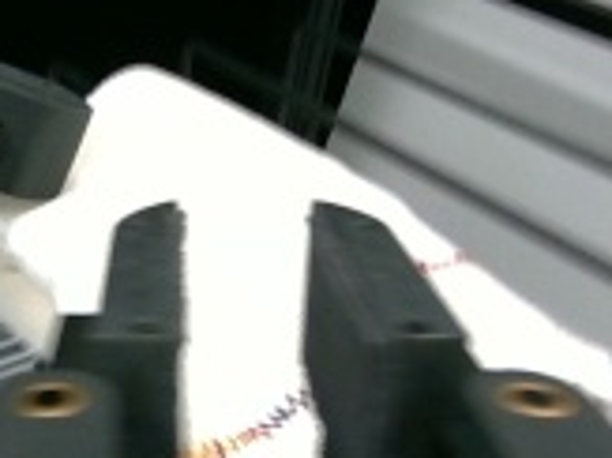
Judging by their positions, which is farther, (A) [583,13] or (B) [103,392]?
(A) [583,13]

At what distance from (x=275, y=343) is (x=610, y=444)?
0.356 feet

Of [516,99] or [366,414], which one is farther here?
[516,99]

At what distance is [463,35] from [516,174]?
27.2 centimetres

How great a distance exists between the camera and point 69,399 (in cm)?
6.7

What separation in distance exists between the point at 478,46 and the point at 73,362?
5.060ft

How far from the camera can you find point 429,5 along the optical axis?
159.1cm

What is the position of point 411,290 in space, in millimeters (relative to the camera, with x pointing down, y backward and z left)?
(6, -87, -10)

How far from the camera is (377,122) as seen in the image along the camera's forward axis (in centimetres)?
175.7

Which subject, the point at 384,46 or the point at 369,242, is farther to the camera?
the point at 384,46

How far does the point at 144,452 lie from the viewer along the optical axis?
0.077m

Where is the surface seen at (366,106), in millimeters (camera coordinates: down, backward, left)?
(-259, -1769, -120)

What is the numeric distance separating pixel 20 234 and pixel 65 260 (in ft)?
0.047

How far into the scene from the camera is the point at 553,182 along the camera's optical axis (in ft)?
4.919

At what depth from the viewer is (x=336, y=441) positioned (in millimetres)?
90

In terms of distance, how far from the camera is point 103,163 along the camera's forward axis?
0.655 ft

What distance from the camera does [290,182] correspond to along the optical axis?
0.207 meters

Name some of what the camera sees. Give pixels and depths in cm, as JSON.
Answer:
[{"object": "cloth", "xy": [253, 328], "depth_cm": 17.2}]
